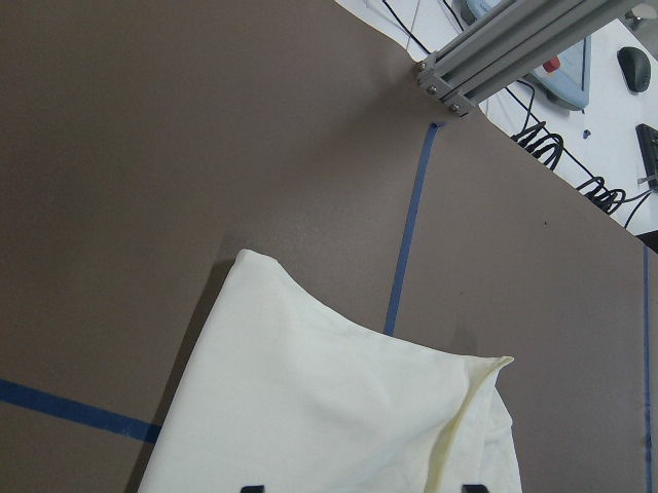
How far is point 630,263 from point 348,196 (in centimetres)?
45.7

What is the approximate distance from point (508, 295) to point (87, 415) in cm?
38.8

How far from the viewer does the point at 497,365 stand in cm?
44.0

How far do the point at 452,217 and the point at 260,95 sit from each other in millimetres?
217

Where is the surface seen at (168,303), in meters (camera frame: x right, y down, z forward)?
(-0.103, 0.035, 0.304)

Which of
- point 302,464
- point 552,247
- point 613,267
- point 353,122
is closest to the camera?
point 302,464

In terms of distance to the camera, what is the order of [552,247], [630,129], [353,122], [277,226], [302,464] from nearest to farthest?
[302,464] → [277,226] → [353,122] → [552,247] → [630,129]

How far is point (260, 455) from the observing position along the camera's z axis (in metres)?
0.31

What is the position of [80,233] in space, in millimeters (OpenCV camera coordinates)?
(-149, -9, 287)

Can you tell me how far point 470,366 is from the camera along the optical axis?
429 mm

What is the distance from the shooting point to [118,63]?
1.069ft

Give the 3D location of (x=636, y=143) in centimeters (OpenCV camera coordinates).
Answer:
(63.9, -22.1, 99.1)

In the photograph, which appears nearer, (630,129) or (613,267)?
(613,267)

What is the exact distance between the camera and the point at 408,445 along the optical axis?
0.37 m

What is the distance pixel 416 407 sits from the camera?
385 mm

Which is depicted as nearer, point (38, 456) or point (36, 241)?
point (38, 456)

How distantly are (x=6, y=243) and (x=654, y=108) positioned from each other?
1279 mm

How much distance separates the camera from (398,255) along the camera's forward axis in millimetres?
419

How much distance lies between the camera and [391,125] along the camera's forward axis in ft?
1.49

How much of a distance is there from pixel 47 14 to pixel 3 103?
0.07 m

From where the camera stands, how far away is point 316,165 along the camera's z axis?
1.295 feet

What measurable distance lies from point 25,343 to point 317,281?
7.56 inches

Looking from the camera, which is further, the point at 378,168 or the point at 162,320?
the point at 378,168
